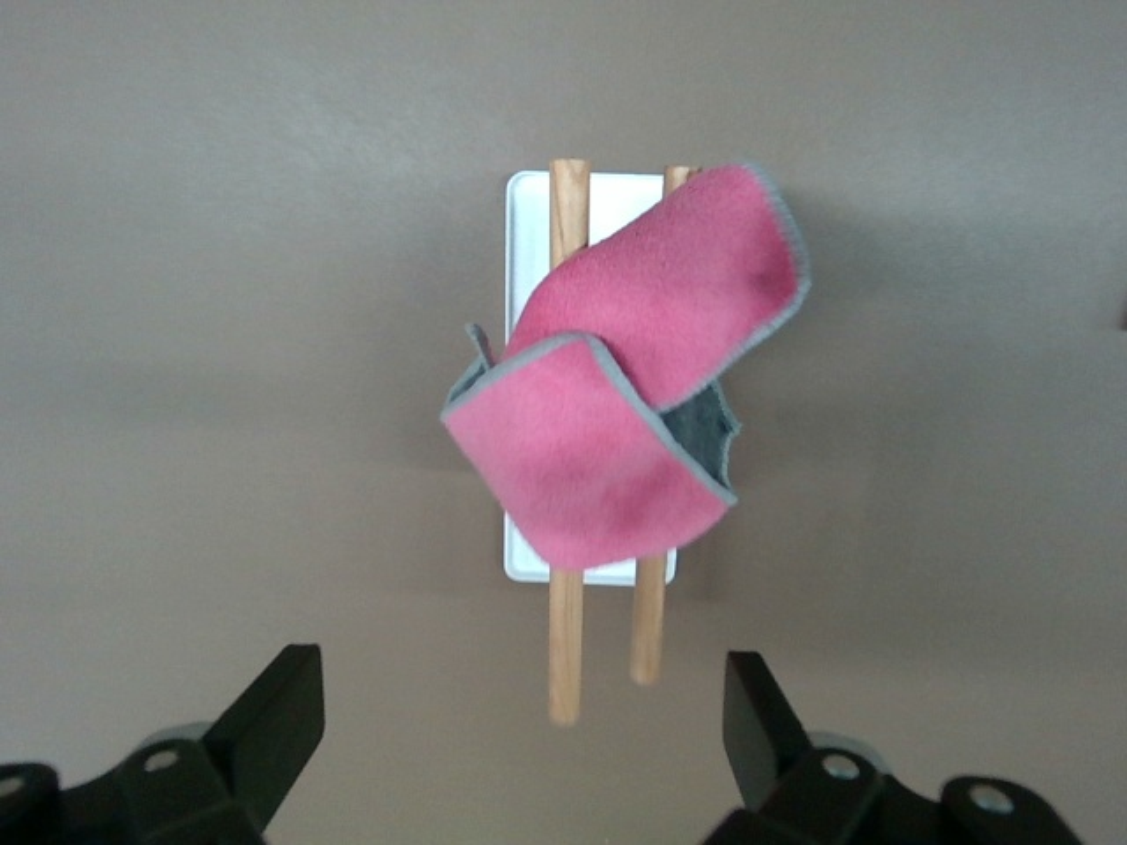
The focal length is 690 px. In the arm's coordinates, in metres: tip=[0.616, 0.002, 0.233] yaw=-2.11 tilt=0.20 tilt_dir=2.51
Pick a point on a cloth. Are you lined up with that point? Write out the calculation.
Cloth: pixel (627, 396)
Where the gripper would land: (547, 511)
Error right in the picture ≈ 0.031 m
Error up in the picture ≈ 0.048 m
Picture right, in the arm's axes = (cos(yaw), sin(yaw)) = (cos(-2.11), sin(-2.11)) = (-0.513, -0.858)
Picture up, in the arm's axes = (-sin(yaw), cos(yaw)) = (0.858, -0.513)
Move = error right × picture right + error up × picture up = 0.031 × (-0.513, -0.858) + 0.048 × (0.858, -0.513) = (0.025, -0.051) m
Target = tip + move = (0.616, 0.002) + (0.025, -0.051) = (0.641, -0.049) m
Distance to move = √(0.025² + (-0.051)²) = 0.057 m
Lined up (within 0.02 m)? 0.057 ≥ 0.02, so no
